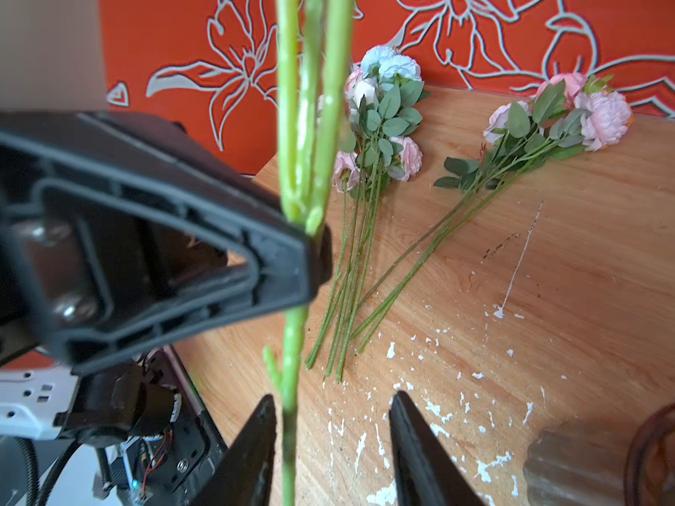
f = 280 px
[INFO] remaining stroke from fingertips to the pink bloom @ (410, 153): 16.7 in
[INFO] left/right shift for the pink bloom @ (410, 153): Right by 5.2 in
